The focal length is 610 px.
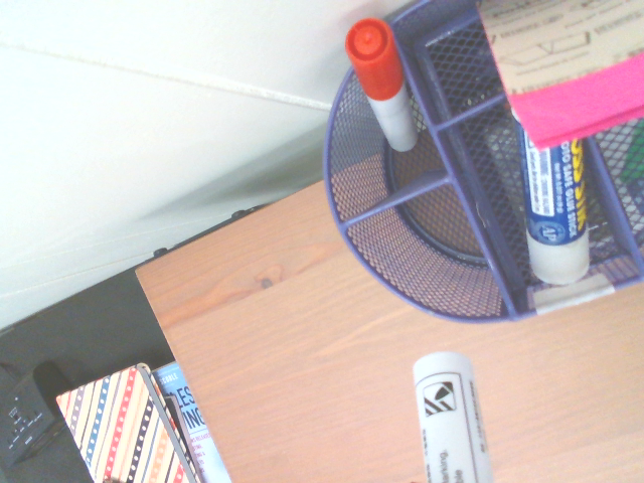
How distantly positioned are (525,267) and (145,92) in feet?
0.514

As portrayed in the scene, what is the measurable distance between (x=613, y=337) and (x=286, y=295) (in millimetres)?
169

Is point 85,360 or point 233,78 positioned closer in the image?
point 233,78

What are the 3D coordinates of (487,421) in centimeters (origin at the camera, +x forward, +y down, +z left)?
(32.2, 9.7, -8.6)

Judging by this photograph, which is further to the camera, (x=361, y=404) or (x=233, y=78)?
(x=361, y=404)

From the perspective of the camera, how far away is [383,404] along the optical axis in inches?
13.32

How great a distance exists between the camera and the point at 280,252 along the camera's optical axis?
34.5cm

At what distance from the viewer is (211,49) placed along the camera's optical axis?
0.554 feet

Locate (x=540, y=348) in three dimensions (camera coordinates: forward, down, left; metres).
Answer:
(0.307, 0.056, -0.108)

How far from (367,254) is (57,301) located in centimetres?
63.0

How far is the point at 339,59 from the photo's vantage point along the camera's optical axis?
23.5cm

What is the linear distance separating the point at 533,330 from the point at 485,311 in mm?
98

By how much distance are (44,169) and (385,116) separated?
124mm

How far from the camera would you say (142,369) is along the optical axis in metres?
0.676

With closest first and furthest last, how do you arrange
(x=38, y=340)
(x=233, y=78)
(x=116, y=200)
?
1. (x=233, y=78)
2. (x=116, y=200)
3. (x=38, y=340)

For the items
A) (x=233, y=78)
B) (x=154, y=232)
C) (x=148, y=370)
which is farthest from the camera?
(x=148, y=370)

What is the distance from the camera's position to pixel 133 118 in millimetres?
196

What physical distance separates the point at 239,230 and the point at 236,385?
0.093 metres

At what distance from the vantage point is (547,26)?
0.179m

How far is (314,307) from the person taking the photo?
0.343 metres

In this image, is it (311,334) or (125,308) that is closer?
(311,334)

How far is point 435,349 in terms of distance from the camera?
325 millimetres

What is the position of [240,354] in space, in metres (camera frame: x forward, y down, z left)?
(0.361, 0.070, 0.049)
